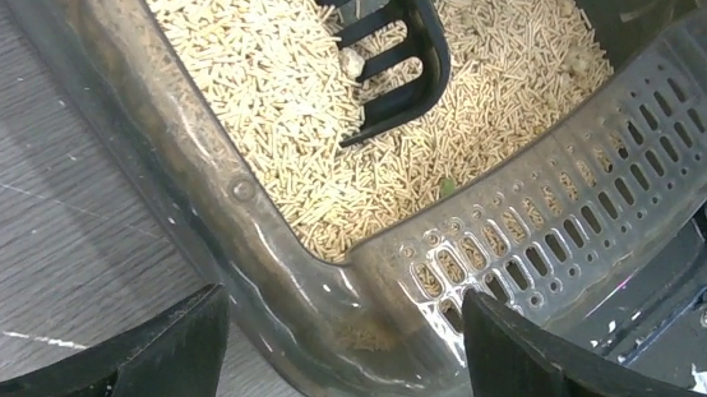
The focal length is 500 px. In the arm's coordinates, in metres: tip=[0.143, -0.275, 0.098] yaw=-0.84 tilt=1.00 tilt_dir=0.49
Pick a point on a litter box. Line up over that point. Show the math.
Litter box: at (650, 146)
Going straight down, the gripper lands at: (343, 297)
Offset right in the image ≈ 0.135 m
Offset up in the image ≈ 0.061 m
Image right, in the arm's axes = (cos(yaw), sin(yaw)) = (cos(-0.84), sin(-0.84)) = (0.667, -0.745)
Image up, in the arm's axes = (-sin(yaw), cos(yaw)) = (0.745, 0.667)
Move = offset right * image right + offset up * image up = 0.135 * (0.667, -0.745) + 0.061 * (0.745, 0.667) = (0.135, -0.060) m
New position = tip + move = (0.143, -0.275) + (0.135, -0.060) = (0.278, -0.335) m
Length of the move = sqrt(0.135^2 + (-0.060)^2) = 0.148 m
Lined up before the move (within 0.02 m)? 0.148 >= 0.02, so no
